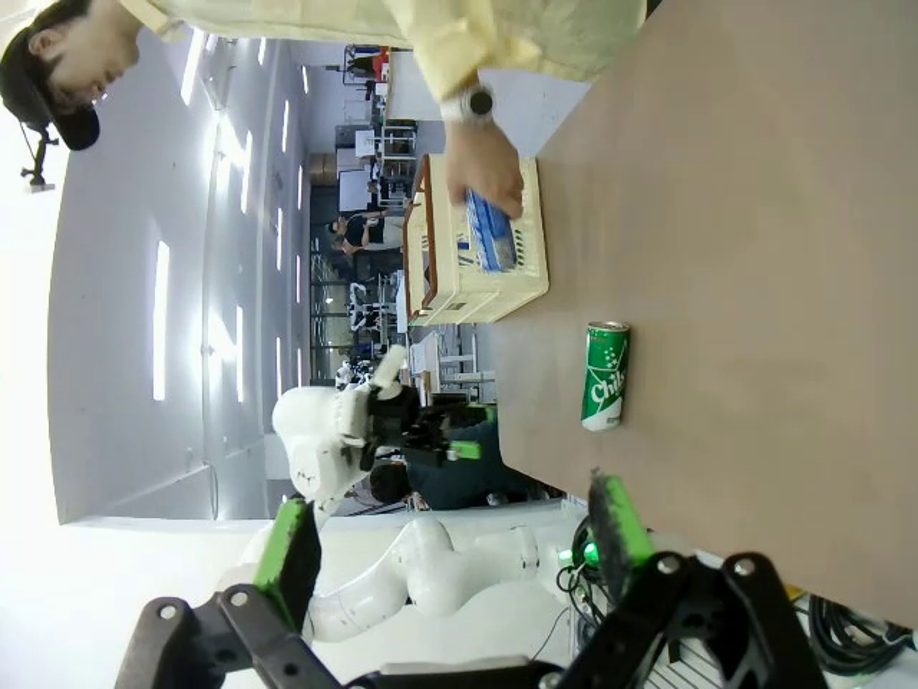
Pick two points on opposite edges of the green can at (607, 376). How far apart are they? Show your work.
Actual span ≈ 5.3 cm
Opposite edges: (584, 375), (626, 378)
Span in the image = √((626 − 584)² + (378 − 375)²) = 42 px
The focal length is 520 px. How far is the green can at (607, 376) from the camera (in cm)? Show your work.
Distance from the camera = focal length × actual span / span in the image = 520 × 5.3 / 42 = 65.6 cm
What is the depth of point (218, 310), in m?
3.85
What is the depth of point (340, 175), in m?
5.16
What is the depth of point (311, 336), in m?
5.02
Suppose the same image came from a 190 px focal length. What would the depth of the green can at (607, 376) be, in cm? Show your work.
Distance from the camera = focal length × actual span / span in the image = 190 × 5.3 / 42 = 24.0 cm
